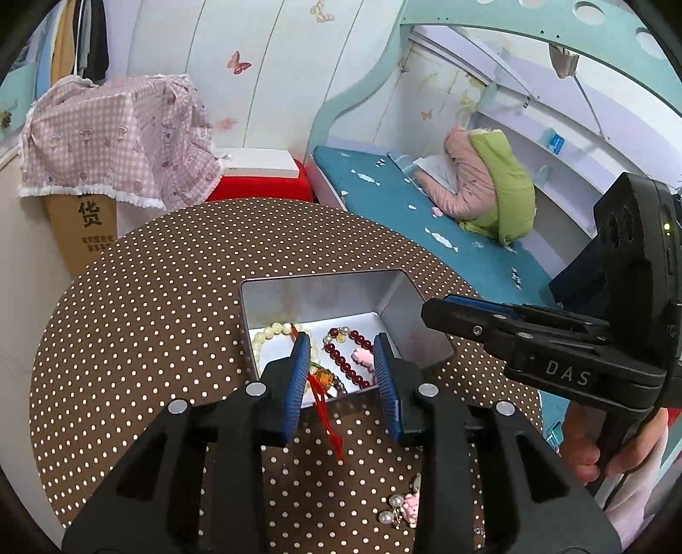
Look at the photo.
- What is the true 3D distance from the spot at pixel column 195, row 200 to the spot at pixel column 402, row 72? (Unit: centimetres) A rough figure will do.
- 136 cm
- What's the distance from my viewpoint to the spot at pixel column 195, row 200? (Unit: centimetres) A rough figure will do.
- 102 cm
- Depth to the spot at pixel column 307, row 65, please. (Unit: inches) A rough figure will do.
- 41 in
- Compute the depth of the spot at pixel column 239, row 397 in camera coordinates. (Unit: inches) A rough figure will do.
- 3 in
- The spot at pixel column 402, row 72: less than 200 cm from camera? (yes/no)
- yes
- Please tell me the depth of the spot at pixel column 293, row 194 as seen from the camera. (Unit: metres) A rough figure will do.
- 1.25 m
